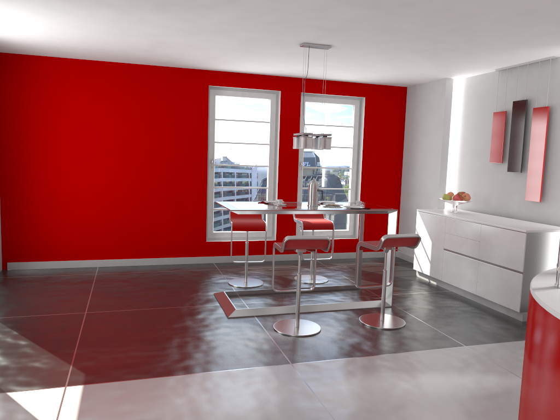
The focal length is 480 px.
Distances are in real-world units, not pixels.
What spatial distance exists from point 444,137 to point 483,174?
77cm

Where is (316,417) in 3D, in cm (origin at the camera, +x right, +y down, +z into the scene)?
(21, 119, 279)

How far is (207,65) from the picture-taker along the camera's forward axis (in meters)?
6.12

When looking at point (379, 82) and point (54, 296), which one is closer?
point (54, 296)

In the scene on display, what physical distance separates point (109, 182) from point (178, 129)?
112cm

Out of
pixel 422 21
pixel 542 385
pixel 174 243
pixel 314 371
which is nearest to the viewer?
pixel 542 385

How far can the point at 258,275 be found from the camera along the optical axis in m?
6.10

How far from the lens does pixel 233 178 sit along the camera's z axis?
268 inches

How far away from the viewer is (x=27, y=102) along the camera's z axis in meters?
5.82

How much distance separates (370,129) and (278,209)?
3218mm

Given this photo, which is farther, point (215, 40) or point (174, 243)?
point (174, 243)

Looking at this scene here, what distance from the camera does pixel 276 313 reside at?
4.60 m

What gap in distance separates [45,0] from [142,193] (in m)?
3.01

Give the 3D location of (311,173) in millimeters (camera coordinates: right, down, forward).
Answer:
(463, -543, 7136)

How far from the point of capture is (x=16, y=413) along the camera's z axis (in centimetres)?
273

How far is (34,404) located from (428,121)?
5.80 m

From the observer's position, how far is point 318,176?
23.5 ft

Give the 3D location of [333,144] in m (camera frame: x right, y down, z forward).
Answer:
(0.80, -0.98, 7.19)

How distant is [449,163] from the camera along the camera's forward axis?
6672 millimetres

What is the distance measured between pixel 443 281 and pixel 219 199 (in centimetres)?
313

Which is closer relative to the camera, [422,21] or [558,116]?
[422,21]

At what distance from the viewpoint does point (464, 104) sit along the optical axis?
6.39m

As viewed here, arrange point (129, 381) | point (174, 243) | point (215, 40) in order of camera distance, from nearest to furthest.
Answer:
point (129, 381), point (215, 40), point (174, 243)
